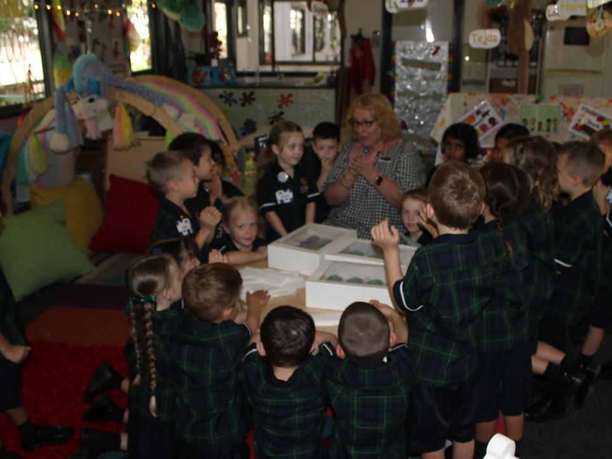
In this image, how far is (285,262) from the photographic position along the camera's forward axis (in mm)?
2633

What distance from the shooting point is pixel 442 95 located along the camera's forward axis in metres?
7.76

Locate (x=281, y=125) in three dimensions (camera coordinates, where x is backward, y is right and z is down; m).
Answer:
(-3.08, -0.12, -0.53)

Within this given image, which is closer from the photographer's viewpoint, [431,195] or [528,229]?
[431,195]

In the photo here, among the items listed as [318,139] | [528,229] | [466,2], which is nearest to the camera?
[528,229]

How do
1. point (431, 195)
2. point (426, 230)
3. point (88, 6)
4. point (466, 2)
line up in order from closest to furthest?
point (431, 195)
point (426, 230)
point (88, 6)
point (466, 2)

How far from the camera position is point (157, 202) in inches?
192

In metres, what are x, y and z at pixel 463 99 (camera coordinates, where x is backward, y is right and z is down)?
(-4.78, 1.26, -1.04)

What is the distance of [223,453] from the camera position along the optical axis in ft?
6.64

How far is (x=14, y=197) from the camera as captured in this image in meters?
4.87

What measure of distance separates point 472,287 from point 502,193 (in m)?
0.49

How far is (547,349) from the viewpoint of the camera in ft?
9.34

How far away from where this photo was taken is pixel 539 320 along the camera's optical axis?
2.51m

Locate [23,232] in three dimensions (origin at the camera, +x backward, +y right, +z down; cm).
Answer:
(-409, -187, 2)

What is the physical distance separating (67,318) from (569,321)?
292 cm

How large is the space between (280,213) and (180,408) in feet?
4.58

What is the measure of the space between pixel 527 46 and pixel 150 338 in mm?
4022

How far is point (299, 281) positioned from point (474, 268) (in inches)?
34.0

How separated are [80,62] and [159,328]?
2.61 m

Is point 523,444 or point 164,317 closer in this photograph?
point 164,317

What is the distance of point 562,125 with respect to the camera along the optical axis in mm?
4642

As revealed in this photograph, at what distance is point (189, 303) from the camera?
191 centimetres
